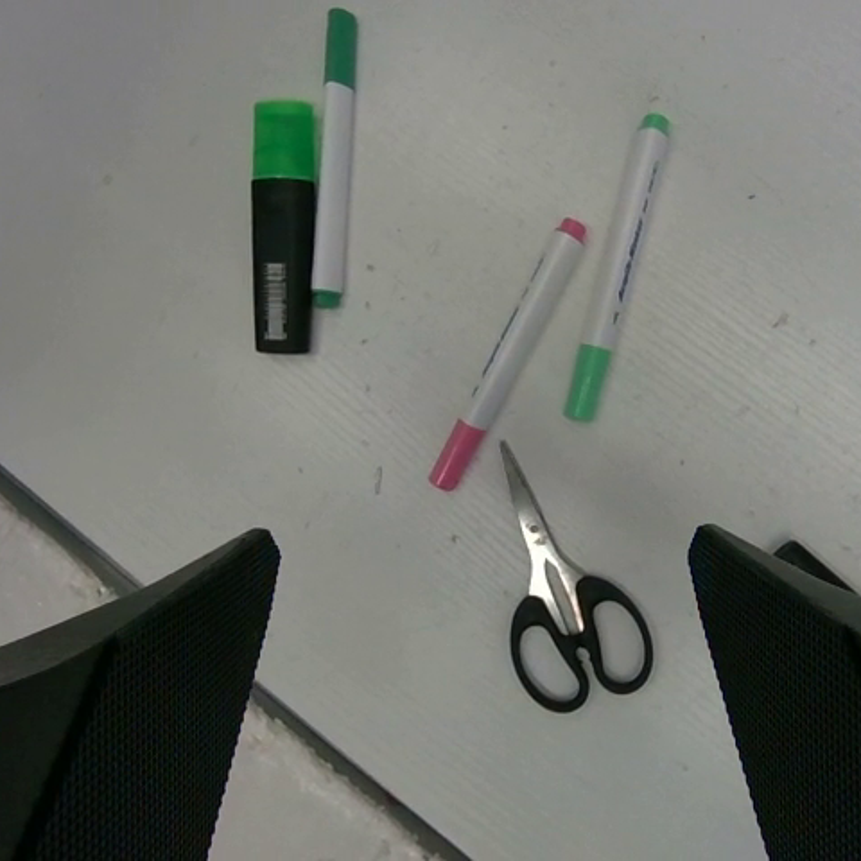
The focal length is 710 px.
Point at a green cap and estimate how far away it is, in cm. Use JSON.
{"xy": [286, 124], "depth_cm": 29.1}
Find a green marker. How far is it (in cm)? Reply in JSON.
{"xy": [648, 147], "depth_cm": 27.3}
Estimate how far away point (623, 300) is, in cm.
28.5
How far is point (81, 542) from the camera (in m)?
0.340
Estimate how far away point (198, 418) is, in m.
0.324
